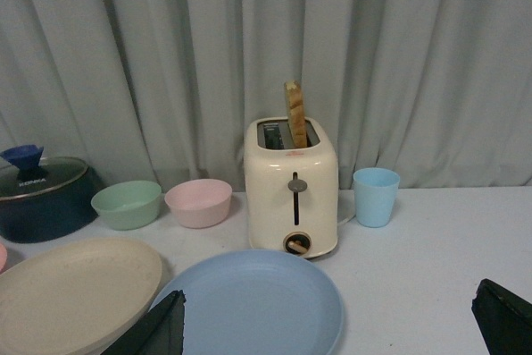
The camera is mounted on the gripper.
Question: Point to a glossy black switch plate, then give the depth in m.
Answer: There isn't a glossy black switch plate in this view.

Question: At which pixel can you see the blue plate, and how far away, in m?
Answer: (254,319), 0.427 metres

